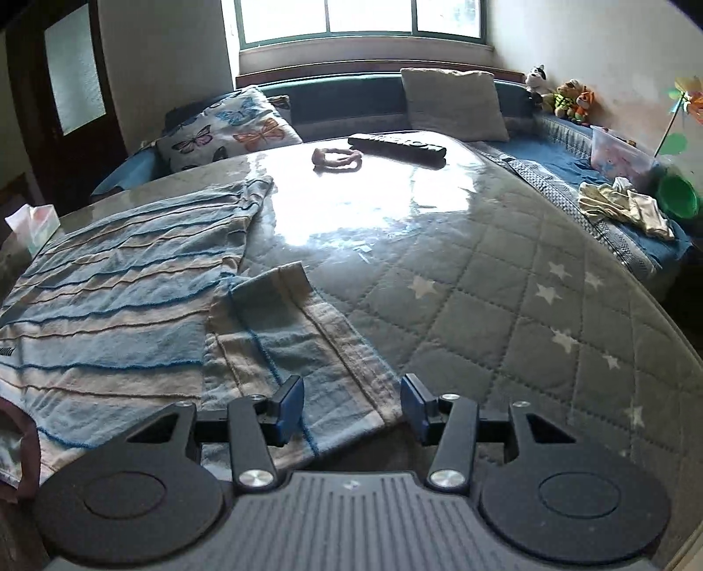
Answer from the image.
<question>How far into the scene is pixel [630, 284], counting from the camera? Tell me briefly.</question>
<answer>Roughly 8.8 inches from the viewpoint.</answer>
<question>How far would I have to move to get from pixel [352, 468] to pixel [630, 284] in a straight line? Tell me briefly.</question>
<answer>Close to 11.5 inches.</answer>
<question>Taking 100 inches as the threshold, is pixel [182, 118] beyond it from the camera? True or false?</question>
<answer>False.</answer>
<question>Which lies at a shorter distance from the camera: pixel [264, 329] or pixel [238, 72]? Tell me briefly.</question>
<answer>That would be pixel [264, 329].</answer>
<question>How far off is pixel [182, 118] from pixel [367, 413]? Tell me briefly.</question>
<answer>~75.4 inches</answer>
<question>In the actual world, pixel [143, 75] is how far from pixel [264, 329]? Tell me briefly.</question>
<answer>82.3 inches or so.</answer>
